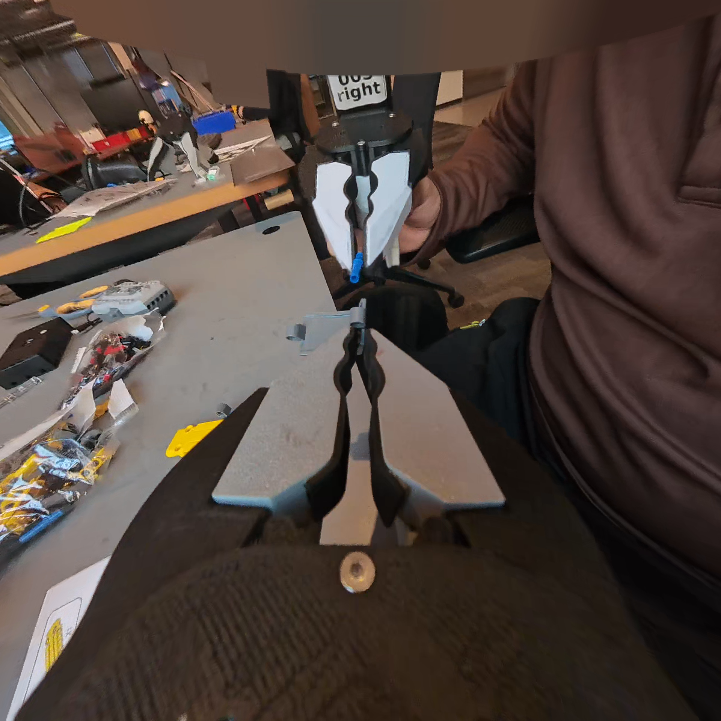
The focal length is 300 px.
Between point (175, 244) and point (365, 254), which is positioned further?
point (175, 244)

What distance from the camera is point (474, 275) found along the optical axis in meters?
1.491

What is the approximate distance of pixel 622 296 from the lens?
0.198m

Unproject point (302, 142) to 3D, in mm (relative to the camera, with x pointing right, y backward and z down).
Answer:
(-486, -2518, -1811)

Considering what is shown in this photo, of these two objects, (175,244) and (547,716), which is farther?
(175,244)

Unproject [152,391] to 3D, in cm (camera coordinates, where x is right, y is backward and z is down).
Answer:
(-20.4, -29.7, 3.0)

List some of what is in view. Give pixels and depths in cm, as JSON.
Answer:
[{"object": "grey table", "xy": [234, 296], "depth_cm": 40.6}]

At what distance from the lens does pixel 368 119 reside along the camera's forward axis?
0.757 ft

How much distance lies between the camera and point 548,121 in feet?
0.800

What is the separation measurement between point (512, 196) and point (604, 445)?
318 millimetres

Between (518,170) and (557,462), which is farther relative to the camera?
(518,170)

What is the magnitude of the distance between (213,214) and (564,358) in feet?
2.153

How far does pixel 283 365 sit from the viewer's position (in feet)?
0.924

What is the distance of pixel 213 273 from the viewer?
0.481m

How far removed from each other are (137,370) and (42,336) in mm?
182

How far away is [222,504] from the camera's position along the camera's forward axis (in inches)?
2.51

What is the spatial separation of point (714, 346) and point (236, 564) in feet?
0.729

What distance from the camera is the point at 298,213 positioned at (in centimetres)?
60.3
